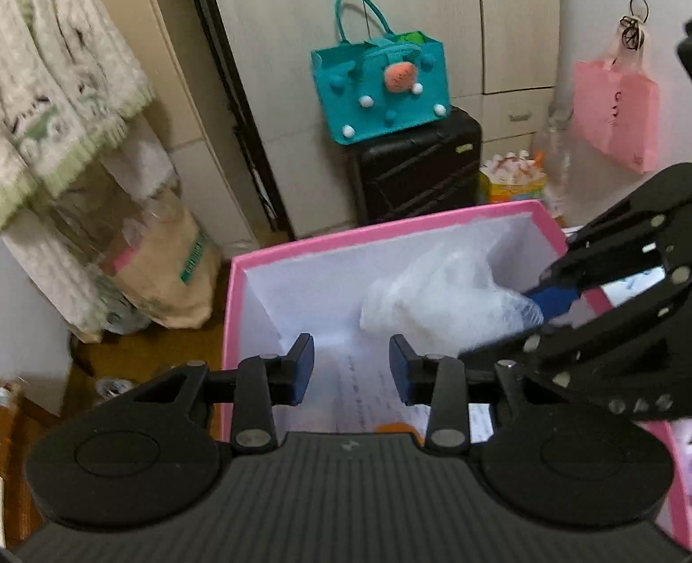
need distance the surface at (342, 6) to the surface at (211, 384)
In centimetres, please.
84.7 cm.
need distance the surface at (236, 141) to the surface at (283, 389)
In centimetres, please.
112.6 cm.
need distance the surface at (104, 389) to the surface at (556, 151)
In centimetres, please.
181.9 cm.
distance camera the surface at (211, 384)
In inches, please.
3.7 in.
